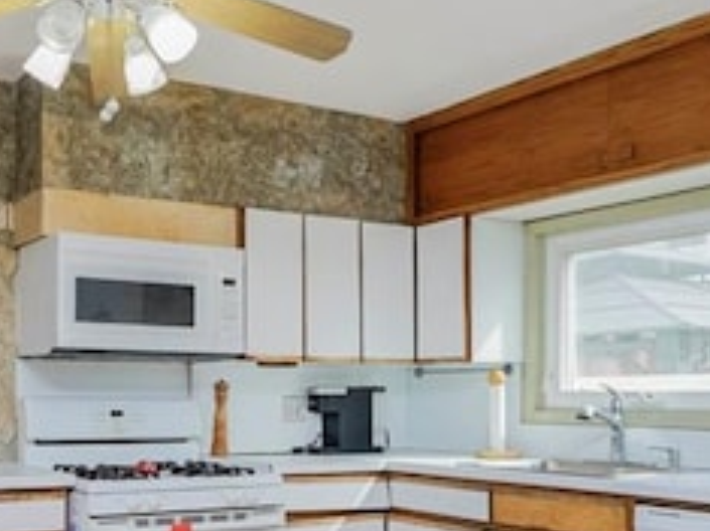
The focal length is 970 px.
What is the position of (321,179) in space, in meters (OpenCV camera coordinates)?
(-0.16, -0.35, 4.20)

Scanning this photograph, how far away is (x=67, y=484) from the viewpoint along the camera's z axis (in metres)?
3.00

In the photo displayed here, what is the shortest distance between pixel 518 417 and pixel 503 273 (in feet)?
2.04

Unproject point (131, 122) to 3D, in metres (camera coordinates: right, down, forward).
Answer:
(-0.83, -0.53, 3.62)

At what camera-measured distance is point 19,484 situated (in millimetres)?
2891

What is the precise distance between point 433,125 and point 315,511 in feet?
5.85

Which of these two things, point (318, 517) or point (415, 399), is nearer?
point (318, 517)

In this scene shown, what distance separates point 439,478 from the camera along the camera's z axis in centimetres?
363

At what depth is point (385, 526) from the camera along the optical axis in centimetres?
377

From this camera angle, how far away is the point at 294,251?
3.99 metres

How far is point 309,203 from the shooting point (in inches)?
163

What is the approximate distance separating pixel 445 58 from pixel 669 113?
743 mm

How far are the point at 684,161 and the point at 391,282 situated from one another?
124cm

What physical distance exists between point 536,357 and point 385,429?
720mm

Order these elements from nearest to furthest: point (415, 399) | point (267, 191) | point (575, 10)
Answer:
point (575, 10) < point (267, 191) < point (415, 399)

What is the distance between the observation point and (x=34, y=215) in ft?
11.0

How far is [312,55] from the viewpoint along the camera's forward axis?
2.55 meters

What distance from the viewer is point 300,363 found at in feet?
13.3

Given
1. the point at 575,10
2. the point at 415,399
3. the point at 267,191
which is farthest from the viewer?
the point at 415,399

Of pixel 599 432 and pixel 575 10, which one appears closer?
pixel 575 10

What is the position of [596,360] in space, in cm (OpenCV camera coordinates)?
(93, 40, 423)

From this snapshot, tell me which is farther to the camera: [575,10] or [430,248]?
[430,248]

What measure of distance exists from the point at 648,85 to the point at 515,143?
0.59 meters
